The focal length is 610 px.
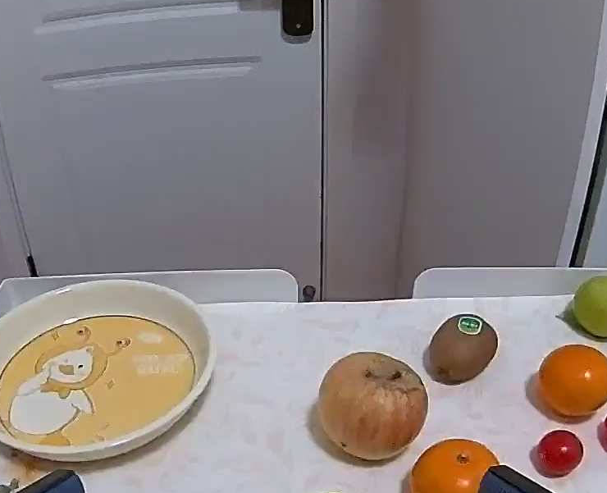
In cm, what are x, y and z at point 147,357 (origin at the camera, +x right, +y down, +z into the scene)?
(-12.6, 8.8, 47.7)

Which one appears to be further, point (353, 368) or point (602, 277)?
point (602, 277)

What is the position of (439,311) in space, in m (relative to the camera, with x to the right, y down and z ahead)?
(0.122, 0.056, 0.538)

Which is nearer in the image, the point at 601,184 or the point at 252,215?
the point at 601,184

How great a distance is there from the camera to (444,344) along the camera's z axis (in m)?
0.460

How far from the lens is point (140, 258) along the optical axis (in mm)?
1521

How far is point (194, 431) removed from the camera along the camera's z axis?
1.366 ft

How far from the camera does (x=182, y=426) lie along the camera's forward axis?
0.421 metres

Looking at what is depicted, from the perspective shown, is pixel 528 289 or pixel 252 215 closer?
pixel 528 289

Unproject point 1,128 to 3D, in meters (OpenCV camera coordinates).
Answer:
(-0.711, -0.302, 1.317)

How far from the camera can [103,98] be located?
51.53 inches

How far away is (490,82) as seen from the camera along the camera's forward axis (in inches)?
31.89

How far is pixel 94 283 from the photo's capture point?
516 millimetres

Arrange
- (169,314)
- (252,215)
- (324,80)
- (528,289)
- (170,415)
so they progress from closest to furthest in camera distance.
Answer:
(170,415)
(169,314)
(528,289)
(324,80)
(252,215)

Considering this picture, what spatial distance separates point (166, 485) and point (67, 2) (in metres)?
1.152

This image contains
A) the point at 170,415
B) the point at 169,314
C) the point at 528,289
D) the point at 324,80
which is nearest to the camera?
the point at 170,415

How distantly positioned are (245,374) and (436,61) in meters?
0.816

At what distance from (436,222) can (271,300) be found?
687mm

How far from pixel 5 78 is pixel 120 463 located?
1.169 meters

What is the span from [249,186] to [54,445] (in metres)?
1.085

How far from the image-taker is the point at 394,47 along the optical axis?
1.280 m

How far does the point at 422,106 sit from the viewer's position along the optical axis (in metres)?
1.210

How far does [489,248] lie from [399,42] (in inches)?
24.12
